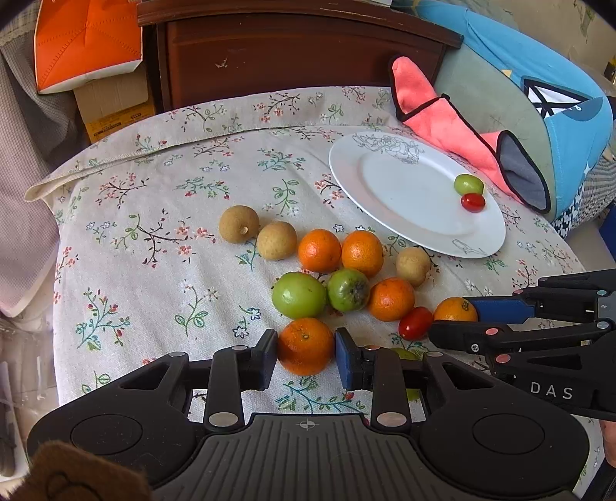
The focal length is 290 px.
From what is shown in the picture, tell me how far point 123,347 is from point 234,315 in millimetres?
79

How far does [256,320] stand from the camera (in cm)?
17.9

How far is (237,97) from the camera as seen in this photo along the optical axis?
0.29 m

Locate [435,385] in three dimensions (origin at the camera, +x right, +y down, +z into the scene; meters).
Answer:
(0.038, 0.036, 0.076)

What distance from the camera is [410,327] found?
17.3 centimetres

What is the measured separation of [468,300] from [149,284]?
0.746 ft

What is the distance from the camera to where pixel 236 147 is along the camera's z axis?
29.3 centimetres

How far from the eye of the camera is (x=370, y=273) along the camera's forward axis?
0.628ft

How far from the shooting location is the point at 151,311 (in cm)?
17.1

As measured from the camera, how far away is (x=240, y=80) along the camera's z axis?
0.30 m

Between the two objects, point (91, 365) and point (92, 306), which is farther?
point (92, 306)

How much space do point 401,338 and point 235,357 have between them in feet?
0.41

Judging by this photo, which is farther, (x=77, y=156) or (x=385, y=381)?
(x=77, y=156)

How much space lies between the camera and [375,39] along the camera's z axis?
31.1cm

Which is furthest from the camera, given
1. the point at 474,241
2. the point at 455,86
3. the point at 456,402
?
the point at 455,86

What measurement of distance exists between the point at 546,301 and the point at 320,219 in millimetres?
185

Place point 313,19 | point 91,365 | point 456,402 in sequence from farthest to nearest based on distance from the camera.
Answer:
point 313,19 > point 91,365 > point 456,402

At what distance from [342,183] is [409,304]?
123 mm

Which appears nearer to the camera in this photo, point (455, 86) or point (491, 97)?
point (491, 97)

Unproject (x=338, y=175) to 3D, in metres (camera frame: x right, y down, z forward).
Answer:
(0.027, -0.082, 0.251)

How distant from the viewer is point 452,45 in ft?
1.11

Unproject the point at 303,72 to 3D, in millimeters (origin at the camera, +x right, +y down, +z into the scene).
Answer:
(-7, -260, 322)

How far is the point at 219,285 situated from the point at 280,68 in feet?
0.96
